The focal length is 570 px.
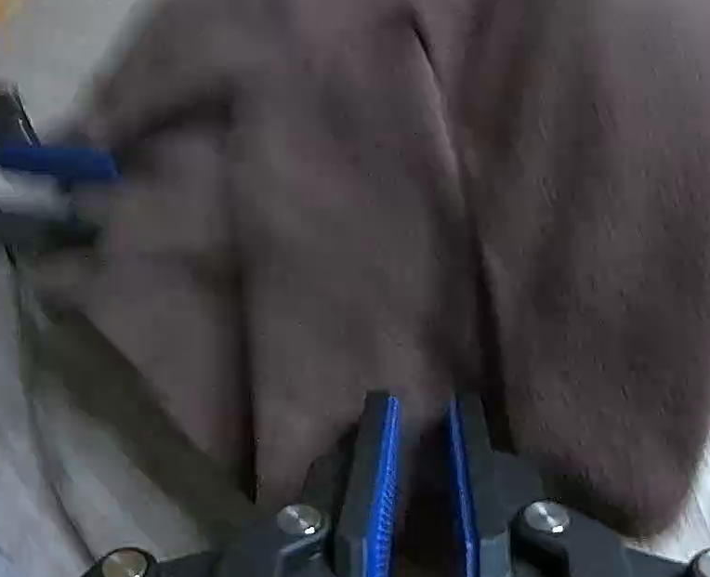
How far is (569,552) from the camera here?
0.069 metres

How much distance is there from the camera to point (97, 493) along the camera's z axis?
0.185 m

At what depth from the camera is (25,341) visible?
0.237 m

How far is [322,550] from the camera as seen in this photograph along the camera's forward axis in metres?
0.080

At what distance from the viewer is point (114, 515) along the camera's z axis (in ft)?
0.587

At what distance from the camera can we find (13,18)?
0.480 metres

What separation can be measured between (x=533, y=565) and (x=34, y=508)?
203 millimetres

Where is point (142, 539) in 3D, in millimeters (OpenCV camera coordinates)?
(-73, 84, 171)

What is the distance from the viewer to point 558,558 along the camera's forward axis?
2.76 inches

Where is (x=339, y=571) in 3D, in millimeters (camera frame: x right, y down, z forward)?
(-3, 41, 76)

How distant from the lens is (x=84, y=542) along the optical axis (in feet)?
0.588

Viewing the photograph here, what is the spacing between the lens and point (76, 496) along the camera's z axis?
0.617 feet

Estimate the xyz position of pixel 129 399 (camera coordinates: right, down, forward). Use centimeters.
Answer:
(-8.4, 4.1, 19.7)
